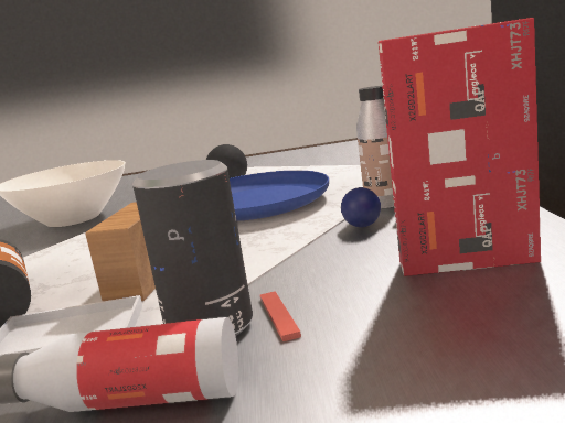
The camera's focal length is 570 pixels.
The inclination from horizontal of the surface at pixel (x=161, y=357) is 53°.
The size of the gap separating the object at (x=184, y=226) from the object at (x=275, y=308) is 0.012 m.
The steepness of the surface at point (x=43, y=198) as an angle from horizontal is 58°.
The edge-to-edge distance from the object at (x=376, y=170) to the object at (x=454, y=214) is 0.172 m.
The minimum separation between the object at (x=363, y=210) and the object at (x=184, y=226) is 0.192 m.
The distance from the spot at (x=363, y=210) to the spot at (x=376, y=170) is 0.082 m.
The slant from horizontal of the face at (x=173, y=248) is 90°.
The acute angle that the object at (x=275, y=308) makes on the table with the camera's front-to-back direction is 11°.
